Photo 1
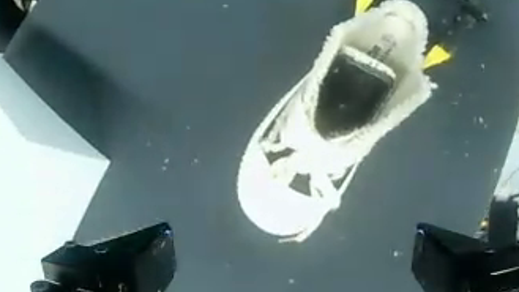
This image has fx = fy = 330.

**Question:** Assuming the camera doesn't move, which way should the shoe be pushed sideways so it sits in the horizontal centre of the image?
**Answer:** left

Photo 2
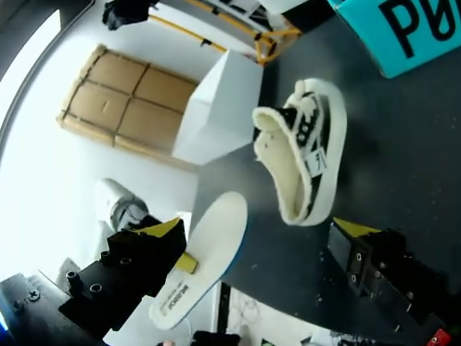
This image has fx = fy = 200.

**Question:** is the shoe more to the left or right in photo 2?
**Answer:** right

